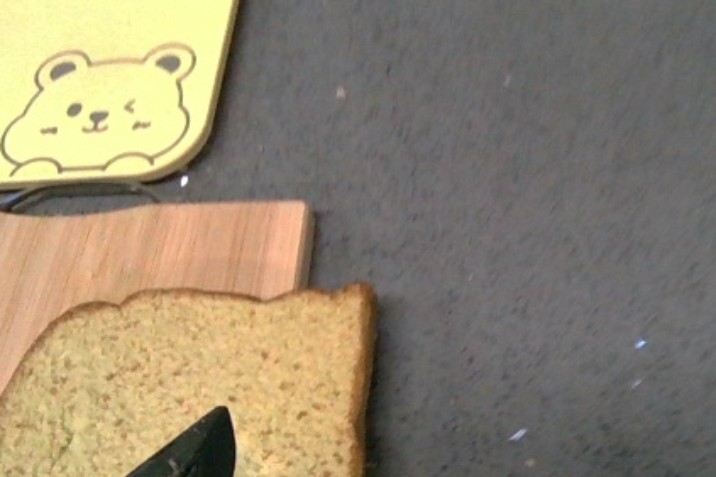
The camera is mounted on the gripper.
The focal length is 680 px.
Which half of the picture would contain the part of the yellow bear tray at [66, 34], left or right, after a flip that keeps the top and bottom edges where they are? Answer: right
Which side of the yellow bear tray at [66, 34] would you tap to send it toward the middle of the picture, right or left? Answer: left
